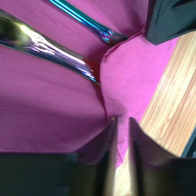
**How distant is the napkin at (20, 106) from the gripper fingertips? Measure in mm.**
78 mm

